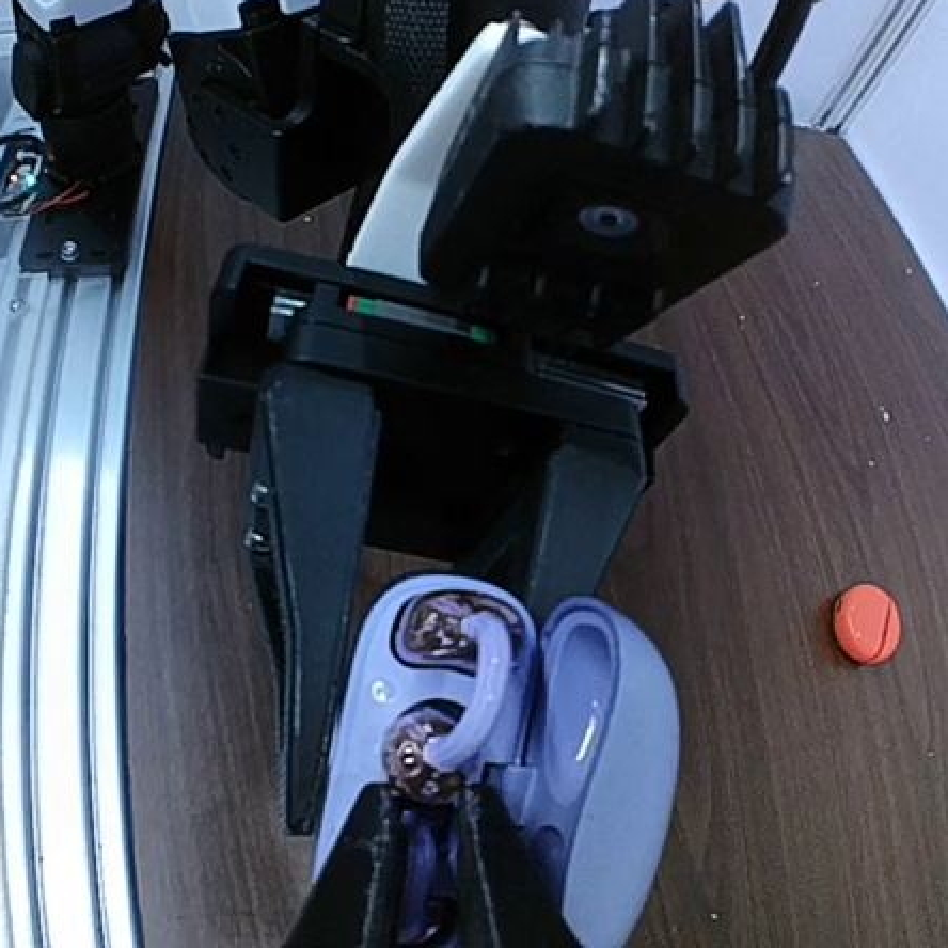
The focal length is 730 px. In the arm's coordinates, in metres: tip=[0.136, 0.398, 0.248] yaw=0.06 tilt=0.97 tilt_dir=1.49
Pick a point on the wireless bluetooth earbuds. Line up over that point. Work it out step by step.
Wireless bluetooth earbuds: at (464, 694)
Going straight down, the gripper lands at: (428, 819)
Gap right in the picture ~ 0.005 m
Gap up in the picture ~ 0.018 m
Picture right, in the arm's axes = (cos(yaw), sin(yaw)) = (cos(0.06), sin(0.06)) = (0.998, 0.060)
Picture up, in the arm's axes = (-sin(yaw), cos(yaw)) = (-0.060, 0.998)
Move = gap right * picture right + gap up * picture up = 0.005 * (0.998, 0.060) + 0.018 * (-0.060, 0.998) = (0.004, 0.018) m
Target = tip + move = (0.136, 0.398) + (0.004, 0.018) = (0.140, 0.416) m
Length of the move = sqrt(0.004**2 + 0.018**2) = 0.018 m
Lined up before moving (within 0.02 m)? 0.018 < 0.02, so yes
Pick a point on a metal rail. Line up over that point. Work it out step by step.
Metal rail: at (3, 628)
Going straight down, the gripper lands at: (428, 819)
Gap right in the picture ~ -0.160 m
Gap up in the picture ~ 0.076 m
Picture right, in the arm's axes = (cos(yaw), sin(yaw)) = (cos(0.06), sin(0.06)) = (0.998, 0.060)
Picture up, in the arm's axes = (-sin(yaw), cos(yaw)) = (-0.060, 0.998)
Move = gap right * picture right + gap up * picture up = -0.160 * (0.998, 0.060) + 0.076 * (-0.060, 0.998) = (-0.164, 0.066) m
Target = tip + move = (0.136, 0.398) + (-0.164, 0.066) = (-0.028, 0.464) m
Length of the move = sqrt((-0.164)**2 + 0.066**2) = 0.177 m
Lined up before moving (within 0.02 m)? 0.177 >= 0.02, so no
